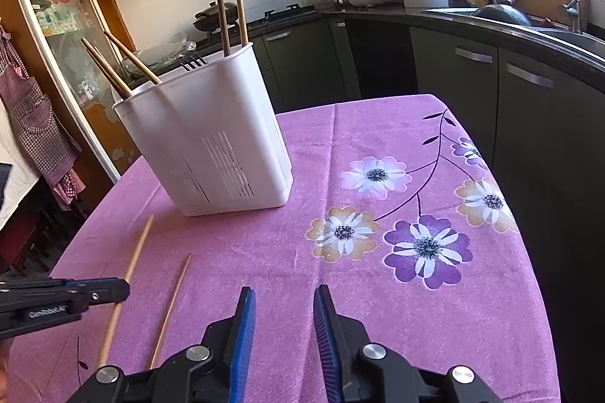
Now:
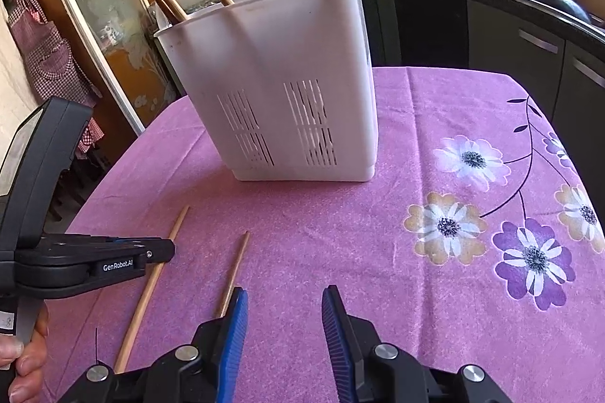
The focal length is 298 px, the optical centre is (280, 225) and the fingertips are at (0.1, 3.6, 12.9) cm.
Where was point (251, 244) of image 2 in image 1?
[192, 263]
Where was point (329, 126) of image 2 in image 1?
[240, 166]
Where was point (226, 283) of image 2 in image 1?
[172, 293]
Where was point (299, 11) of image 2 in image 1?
[203, 84]
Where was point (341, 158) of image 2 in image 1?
[256, 190]
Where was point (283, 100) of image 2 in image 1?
[204, 150]
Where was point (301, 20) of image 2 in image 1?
[206, 91]
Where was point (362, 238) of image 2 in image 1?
[273, 249]
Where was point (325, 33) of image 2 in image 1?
[224, 98]
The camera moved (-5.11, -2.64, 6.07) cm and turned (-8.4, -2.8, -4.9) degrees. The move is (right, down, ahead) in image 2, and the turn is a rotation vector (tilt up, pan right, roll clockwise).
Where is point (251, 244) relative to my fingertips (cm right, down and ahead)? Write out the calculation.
Match in image 1: (192, 263)
Lens distortion: too large to triangulate
Estimated depth ≈ 22.7 cm
Right of the camera = (x - centre x) · depth / focal length = (251 - 280) · 22.7 / 298 = -2.2 cm
Down from the camera = (y - centre y) · depth / focal length = (244 - 225) · 22.7 / 298 = 1.4 cm
From the fingertips = (right, down, depth) - fingertips = (-2.2, 1.4, 22.7) - (0.1, 3.6, 12.9) = (-2.3, -2.2, 9.8) cm
Between the fingers? no
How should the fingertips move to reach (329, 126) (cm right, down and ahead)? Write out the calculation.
Match in image 1: (240, 166)
Lens distortion: small
Corrected for the turn = (240, 166) rotated by (8.4, 2.8, 4.9) degrees = (261, 117)
Disparity in x = 261 - 329 = -68 px
Pixels from centre = 261 - 280 = -19 px
Depth = (focal length · move right - pixels from centre · move ahead) / disparity = (298 · (-5.11) - (-19) · 6.07) / (-68) = (-1522.78 - (-115.33)) / (-68) = -1407.45 / (-68) = 20.7 cm
Right of the camera ≈ 3.5 cm
Down from the camera ≈ -7.2 cm
From the fingertips = (right, down, depth) - fingertips = (3.5, -7.2, 20.7) - (0.1, 3.6, 12.9) = (3.4, -10.8, 7.8) cm
Between the fingers? no
